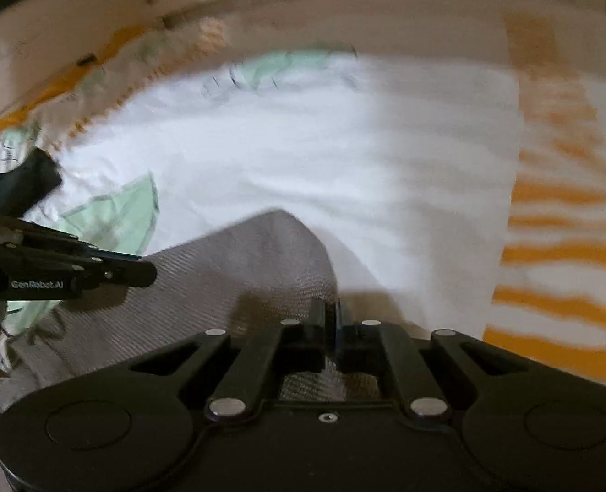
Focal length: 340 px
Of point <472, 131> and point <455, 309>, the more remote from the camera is point <472, 131>.
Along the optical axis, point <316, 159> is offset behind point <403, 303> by 11.4 cm.
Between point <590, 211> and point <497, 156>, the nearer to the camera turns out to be point <590, 211>.
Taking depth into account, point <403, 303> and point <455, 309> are 2.8 cm apart.
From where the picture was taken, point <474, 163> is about 23.0 cm away.
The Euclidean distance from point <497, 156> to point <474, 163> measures 2.2 cm.
